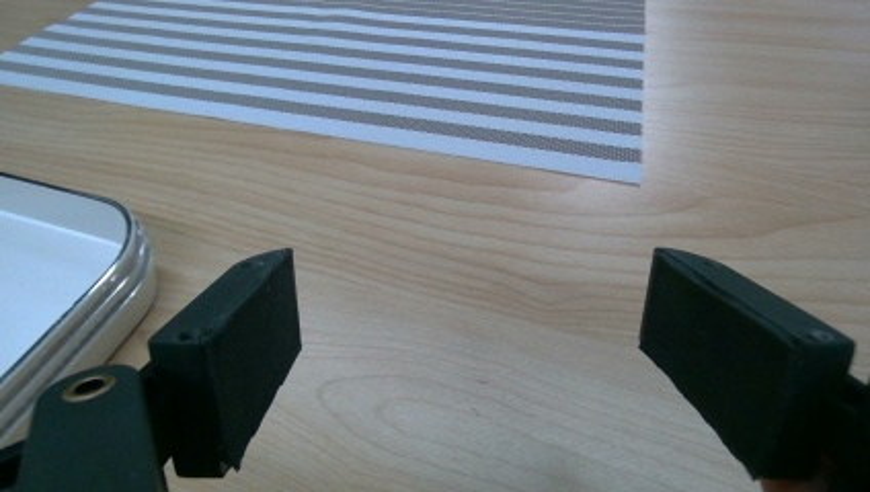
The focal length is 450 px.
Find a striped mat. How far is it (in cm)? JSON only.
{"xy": [411, 83], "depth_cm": 27.2}
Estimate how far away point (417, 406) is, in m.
0.145
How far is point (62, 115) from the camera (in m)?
0.271
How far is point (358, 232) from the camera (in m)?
0.196
